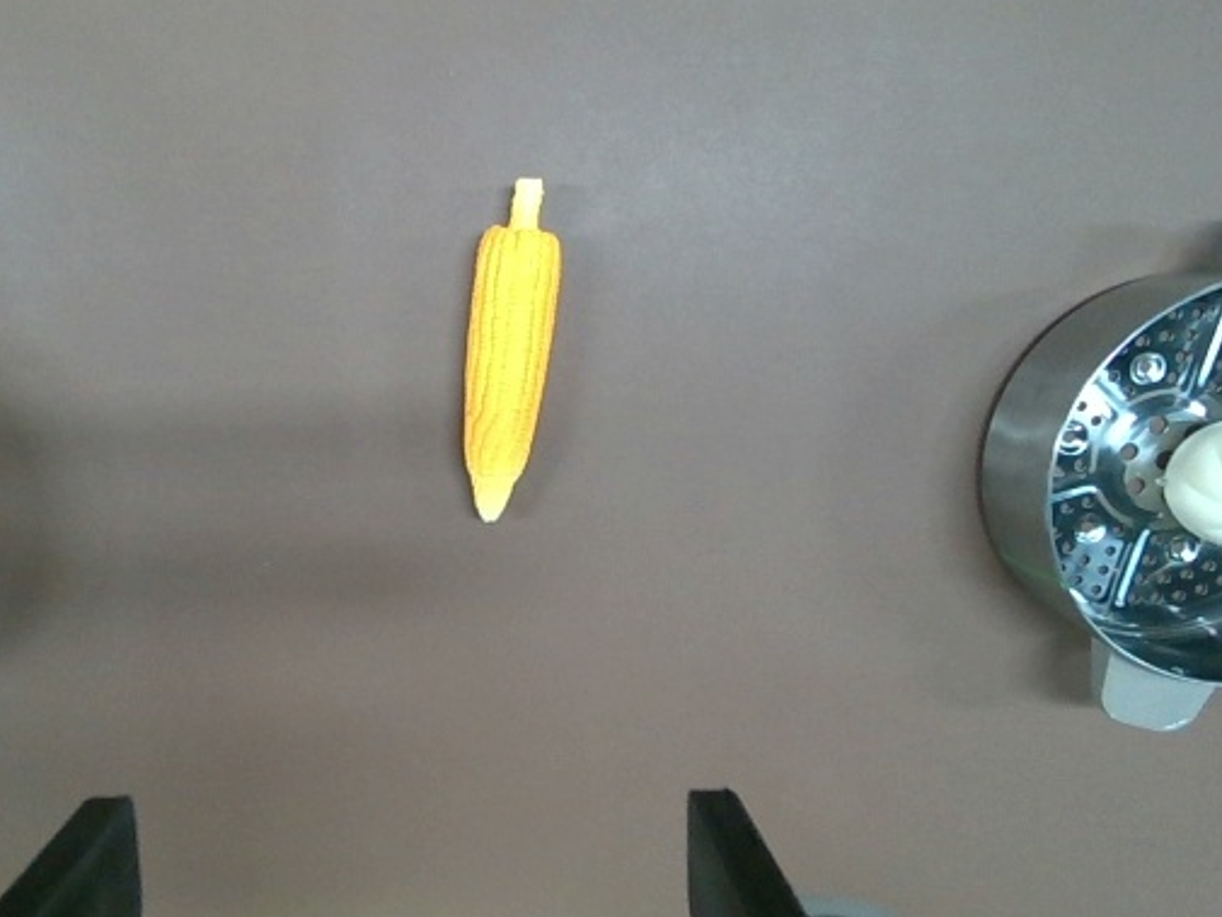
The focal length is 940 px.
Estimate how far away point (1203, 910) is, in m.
0.65
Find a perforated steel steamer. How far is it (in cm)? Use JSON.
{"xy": [1041, 446], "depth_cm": 53.5}
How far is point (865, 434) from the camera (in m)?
0.60
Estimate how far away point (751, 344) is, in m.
0.59
